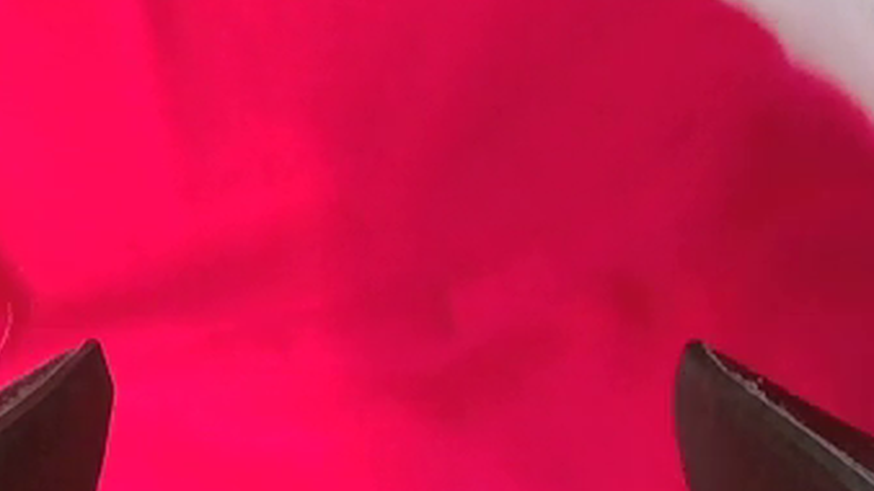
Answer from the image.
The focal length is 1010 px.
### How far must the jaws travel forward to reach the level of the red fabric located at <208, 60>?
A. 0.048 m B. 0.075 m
B

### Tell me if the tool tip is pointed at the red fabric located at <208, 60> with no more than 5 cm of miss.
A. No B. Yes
B

